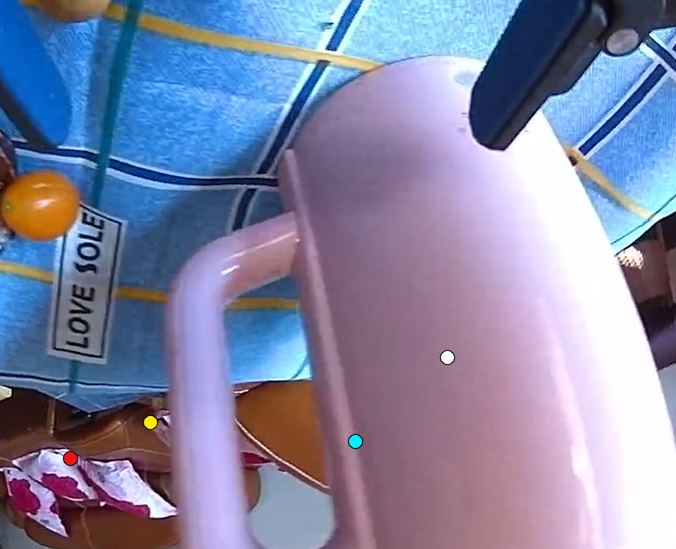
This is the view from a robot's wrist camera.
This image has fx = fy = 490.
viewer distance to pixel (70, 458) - 1884 millimeters
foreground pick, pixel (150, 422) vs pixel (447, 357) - Pixel (447, 357)
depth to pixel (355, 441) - 149 millimeters
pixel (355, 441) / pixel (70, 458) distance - 2276 millimeters
